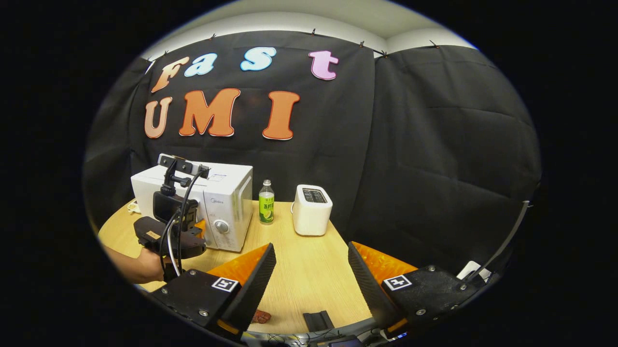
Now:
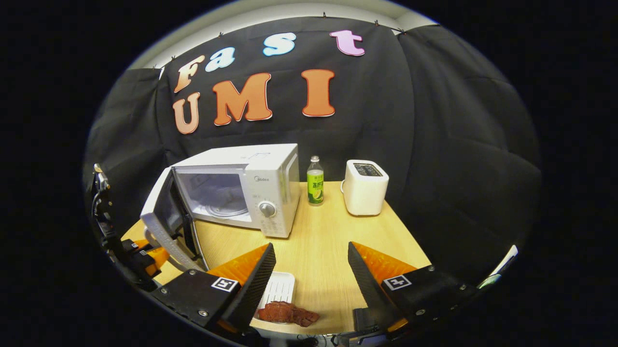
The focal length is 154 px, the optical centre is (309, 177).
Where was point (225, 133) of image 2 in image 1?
[188, 144]
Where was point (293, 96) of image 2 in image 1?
[257, 116]
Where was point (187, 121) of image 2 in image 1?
[155, 125]
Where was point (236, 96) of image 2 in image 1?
[204, 108]
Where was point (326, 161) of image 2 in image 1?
[278, 182]
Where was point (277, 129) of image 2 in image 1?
[236, 147]
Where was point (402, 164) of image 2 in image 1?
[351, 188]
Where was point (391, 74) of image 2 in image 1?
[355, 102]
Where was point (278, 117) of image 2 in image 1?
[239, 136]
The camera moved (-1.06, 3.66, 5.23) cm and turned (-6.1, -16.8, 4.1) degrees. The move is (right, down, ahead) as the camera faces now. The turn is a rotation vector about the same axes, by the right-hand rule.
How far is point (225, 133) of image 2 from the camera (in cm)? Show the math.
Match in image 1: (188, 144)
Lens distortion: too large to triangulate
Estimated depth ≈ 74.2 cm
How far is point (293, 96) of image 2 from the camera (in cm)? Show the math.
Match in image 1: (257, 116)
Lens distortion: too large to triangulate
Estimated depth ≈ 67.1 cm
